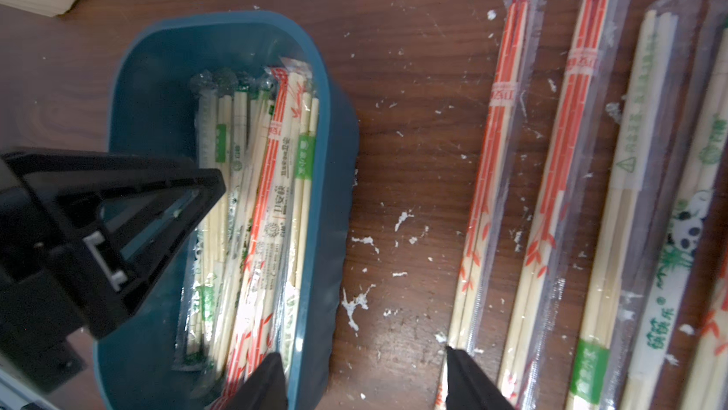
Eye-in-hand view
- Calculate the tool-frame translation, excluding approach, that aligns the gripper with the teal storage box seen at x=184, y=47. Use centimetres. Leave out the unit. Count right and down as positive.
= [-11.0, -8.8]
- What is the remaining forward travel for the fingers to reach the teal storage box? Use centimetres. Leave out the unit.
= 14.2
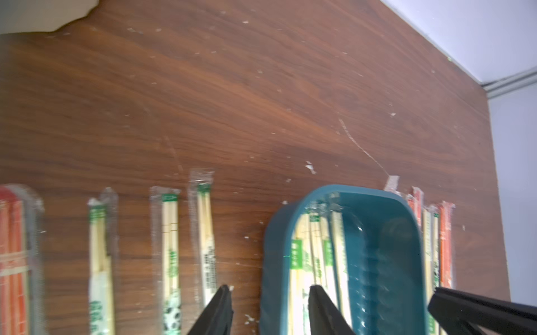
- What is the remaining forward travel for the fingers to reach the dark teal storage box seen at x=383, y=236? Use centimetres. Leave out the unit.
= 10.8
